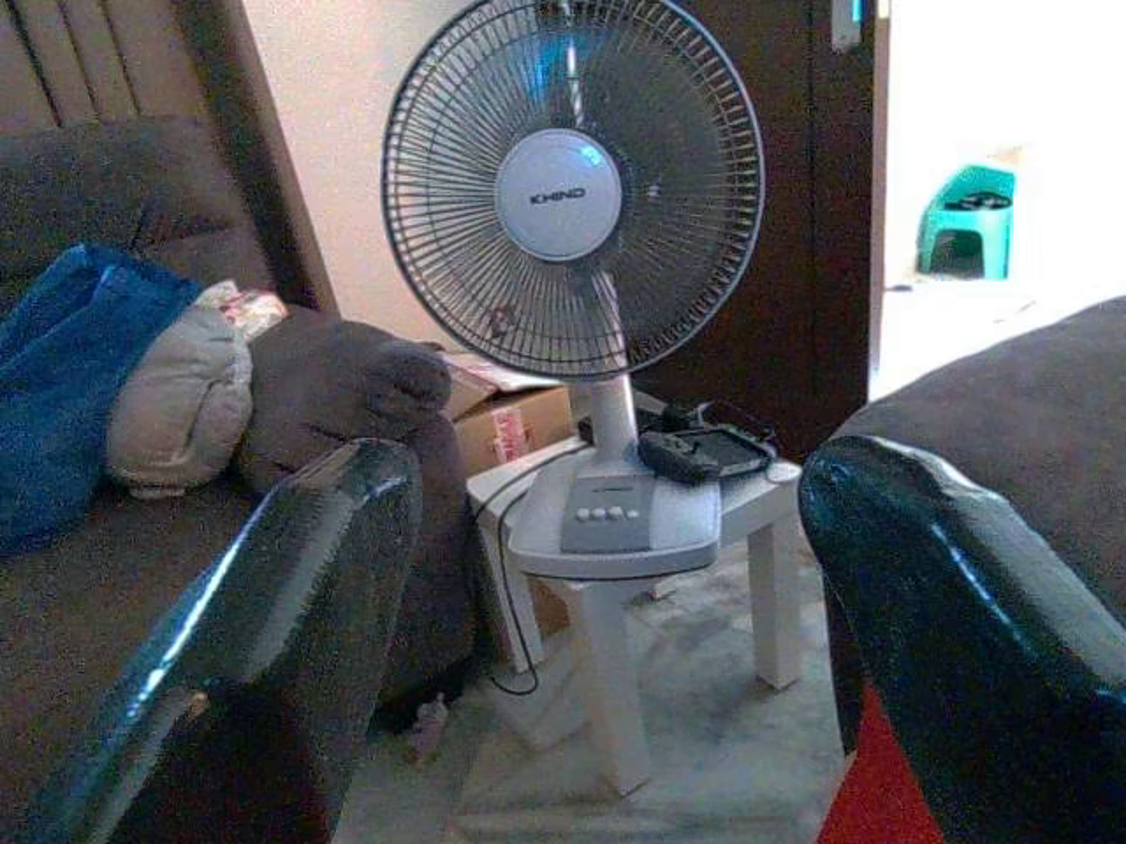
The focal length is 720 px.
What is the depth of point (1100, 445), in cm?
44.5
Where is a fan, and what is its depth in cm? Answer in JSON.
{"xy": [572, 148], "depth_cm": 56.6}
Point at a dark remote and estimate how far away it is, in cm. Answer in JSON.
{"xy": [674, 458], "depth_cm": 81.9}
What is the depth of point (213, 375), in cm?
87.4
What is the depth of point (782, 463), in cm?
91.6
